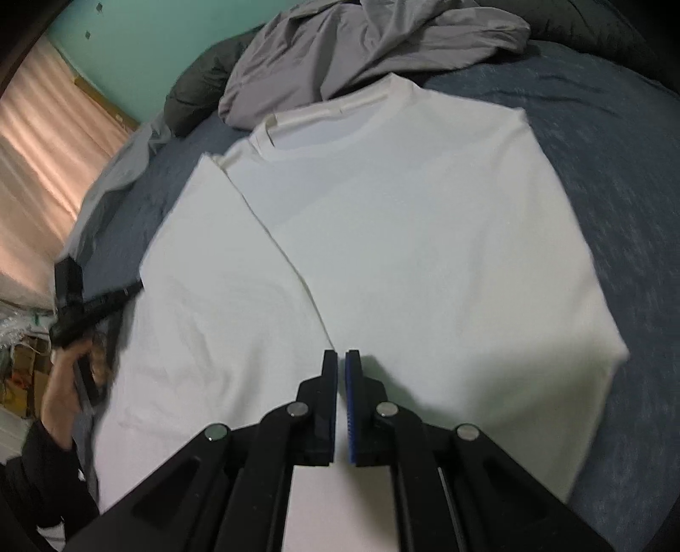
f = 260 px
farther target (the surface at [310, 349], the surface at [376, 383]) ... surface at [310, 349]
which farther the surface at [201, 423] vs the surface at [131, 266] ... surface at [131, 266]
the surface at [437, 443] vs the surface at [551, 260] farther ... surface at [551, 260]
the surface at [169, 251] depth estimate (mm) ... 290
